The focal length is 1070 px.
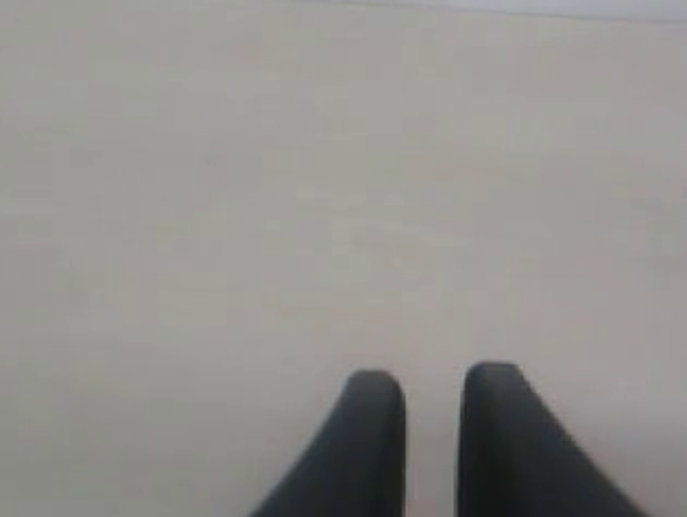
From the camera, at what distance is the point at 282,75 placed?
60.1 cm

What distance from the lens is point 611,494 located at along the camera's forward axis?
0.282ft

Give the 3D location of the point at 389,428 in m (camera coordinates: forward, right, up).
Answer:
(0.100, 0.004, -0.016)

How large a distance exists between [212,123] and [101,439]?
22.0cm

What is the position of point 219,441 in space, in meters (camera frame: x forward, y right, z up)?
(0.375, -0.042, -0.062)

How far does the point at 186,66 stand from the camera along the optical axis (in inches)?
23.87

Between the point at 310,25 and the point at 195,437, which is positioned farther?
the point at 310,25

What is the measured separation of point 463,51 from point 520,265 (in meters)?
0.214

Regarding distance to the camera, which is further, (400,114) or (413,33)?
(413,33)

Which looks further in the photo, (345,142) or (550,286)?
(345,142)

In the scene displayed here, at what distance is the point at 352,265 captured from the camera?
456mm

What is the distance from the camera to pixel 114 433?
378 mm

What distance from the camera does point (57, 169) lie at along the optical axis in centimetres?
51.6

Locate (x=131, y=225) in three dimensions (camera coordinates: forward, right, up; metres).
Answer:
(0.479, -0.092, 0.015)

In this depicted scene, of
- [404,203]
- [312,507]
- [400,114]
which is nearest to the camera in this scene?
[312,507]

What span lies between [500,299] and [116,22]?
13.06 inches

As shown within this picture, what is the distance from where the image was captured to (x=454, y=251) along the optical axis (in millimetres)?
464

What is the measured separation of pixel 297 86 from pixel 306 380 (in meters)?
0.236

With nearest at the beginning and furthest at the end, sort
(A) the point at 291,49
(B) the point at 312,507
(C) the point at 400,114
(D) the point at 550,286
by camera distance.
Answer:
(B) the point at 312,507, (D) the point at 550,286, (C) the point at 400,114, (A) the point at 291,49

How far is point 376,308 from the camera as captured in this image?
17.01 inches

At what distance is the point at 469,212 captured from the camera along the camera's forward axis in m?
0.489

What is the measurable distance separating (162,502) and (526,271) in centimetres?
18.2

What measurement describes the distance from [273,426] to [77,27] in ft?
1.167
